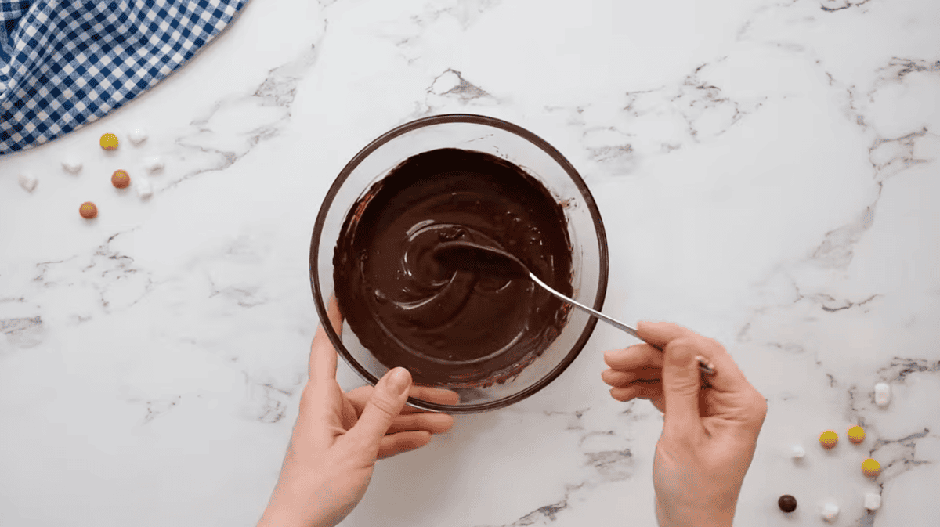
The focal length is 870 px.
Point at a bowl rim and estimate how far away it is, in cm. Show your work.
Location: (482, 122)
Endpoints: (330, 187), (595, 325)
Span in the image = √((595 − 330)² + (325 − 187)²) = 299 px
Actual span ≈ 21.1 cm
Depth = focal length × actual span / span in the image = 870 × 21.1 / 299 = 61.4 cm
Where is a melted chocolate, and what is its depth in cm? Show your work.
Location: (443, 291)
Endpoints: (443, 149), (460, 385)
Span in the image = √((460 − 443)² + (385 − 149)²) = 237 px
Actual span ≈ 17.2 cm
Depth = focal length × actual span / span in the image = 870 × 17.2 / 237 = 63.1 cm
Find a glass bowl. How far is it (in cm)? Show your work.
Location: (513, 153)
Endpoints: (352, 159), (592, 330)
Span in the image = √((592 − 352)² + (330 − 159)²) = 295 px
Actual span ≈ 21.3 cm
Depth = focal length × actual span / span in the image = 870 × 21.3 / 295 = 62.8 cm
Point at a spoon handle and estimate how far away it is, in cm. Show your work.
Location: (606, 319)
Endpoints: (529, 277), (714, 373)
Span in the image = √((714 − 529)² + (373 − 277)²) = 208 px
Actual span ≈ 13.5 cm
Depth = focal length × actual span / span in the image = 870 × 13.5 / 208 = 56.5 cm
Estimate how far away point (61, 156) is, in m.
0.67
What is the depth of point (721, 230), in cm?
67.3
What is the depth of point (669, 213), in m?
0.67
